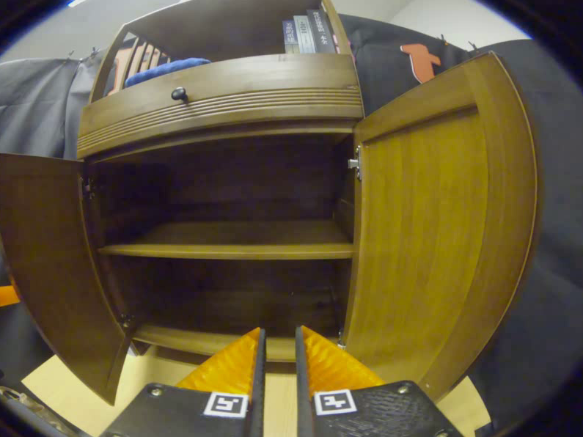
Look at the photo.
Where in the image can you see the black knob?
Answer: column 180, row 94
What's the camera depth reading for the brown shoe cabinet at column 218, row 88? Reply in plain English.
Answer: Depth: 30.7 cm.
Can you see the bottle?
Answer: Nope
